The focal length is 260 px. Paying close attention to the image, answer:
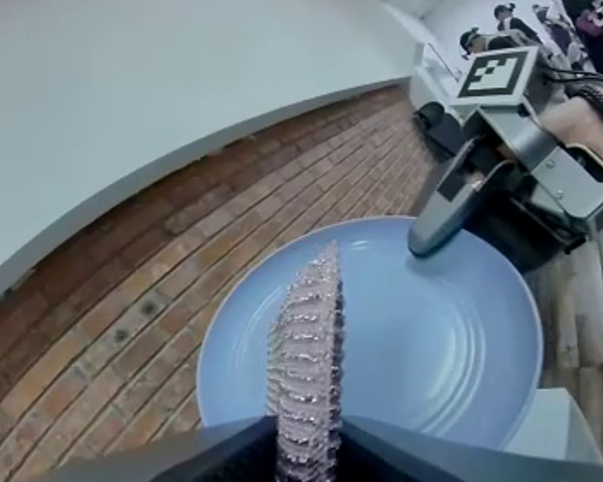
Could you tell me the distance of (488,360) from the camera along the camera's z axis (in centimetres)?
14.6

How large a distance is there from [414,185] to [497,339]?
152.0 centimetres

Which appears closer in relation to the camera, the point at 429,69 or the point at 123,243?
the point at 123,243

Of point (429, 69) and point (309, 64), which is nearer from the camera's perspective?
point (309, 64)

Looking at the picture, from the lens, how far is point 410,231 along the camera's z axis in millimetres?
219

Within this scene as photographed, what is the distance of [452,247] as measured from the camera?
0.20 metres

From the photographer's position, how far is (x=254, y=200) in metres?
0.80

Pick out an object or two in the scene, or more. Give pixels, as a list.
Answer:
- plate [441,353]
- scrubber [305,388]

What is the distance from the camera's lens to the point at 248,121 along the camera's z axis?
731 millimetres

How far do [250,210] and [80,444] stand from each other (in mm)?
725

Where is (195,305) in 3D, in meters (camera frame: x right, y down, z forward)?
(-0.255, 0.149, 0.585)

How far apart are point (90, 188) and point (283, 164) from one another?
628mm

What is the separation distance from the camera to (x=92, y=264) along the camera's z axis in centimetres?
48.7

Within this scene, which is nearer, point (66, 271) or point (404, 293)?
point (404, 293)

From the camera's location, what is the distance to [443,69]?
268.0cm

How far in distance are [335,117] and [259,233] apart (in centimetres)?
81.6

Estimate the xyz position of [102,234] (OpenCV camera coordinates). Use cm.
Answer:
(-45.3, -3.0, 52.0)

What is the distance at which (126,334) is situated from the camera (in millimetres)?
475
